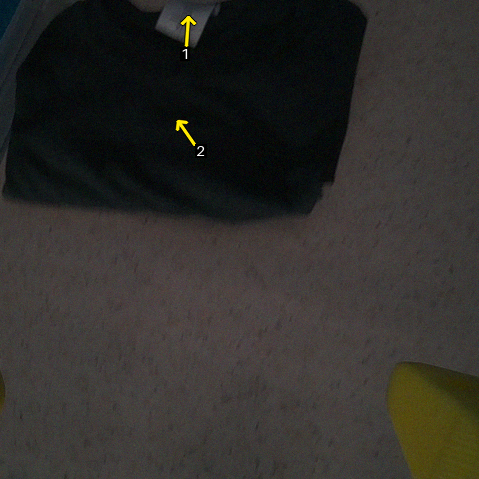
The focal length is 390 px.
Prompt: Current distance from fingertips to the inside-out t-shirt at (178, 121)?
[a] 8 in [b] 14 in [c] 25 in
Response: a

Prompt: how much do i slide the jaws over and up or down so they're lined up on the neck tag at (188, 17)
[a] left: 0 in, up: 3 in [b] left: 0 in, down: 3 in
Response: a

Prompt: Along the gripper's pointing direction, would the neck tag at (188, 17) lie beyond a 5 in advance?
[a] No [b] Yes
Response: b

